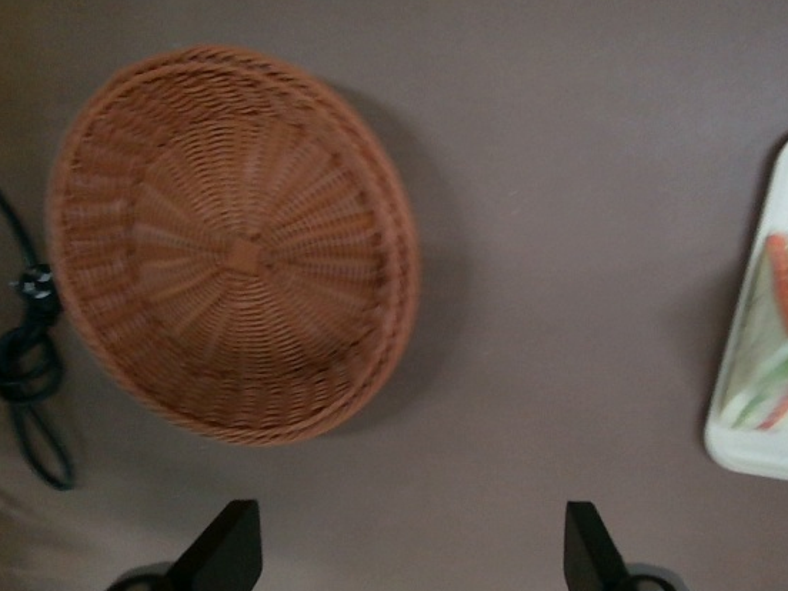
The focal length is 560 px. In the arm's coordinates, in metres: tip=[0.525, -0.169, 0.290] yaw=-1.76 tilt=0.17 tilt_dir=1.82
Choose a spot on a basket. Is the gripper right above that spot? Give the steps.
Basket: at (236, 256)
Going straight down, the gripper lands at: (496, 314)
Error right in the image ≈ -0.206 m
Error up in the image ≈ 0.048 m
Image right, in the arm's axes = (cos(yaw), sin(yaw)) = (cos(-1.76), sin(-1.76)) = (-0.188, -0.982)
Image up, in the arm's axes = (-sin(yaw), cos(yaw)) = (0.982, -0.188)
Move = error right × image right + error up × image up = -0.206 × (-0.188, -0.982) + 0.048 × (0.982, -0.188) = (0.086, 0.193) m
Target = tip + move = (0.525, -0.169) + (0.086, 0.193) = (0.611, 0.024) m
Distance to move = √(0.086² + 0.193²) = 0.211 m
Lined up (within 0.02 m)? 0.211 ≥ 0.02, so no
